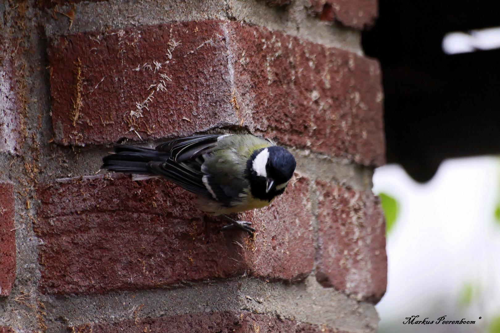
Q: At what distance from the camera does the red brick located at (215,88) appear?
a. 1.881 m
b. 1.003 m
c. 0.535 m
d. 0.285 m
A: c
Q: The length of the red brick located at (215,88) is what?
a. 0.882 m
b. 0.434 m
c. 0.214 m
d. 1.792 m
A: c
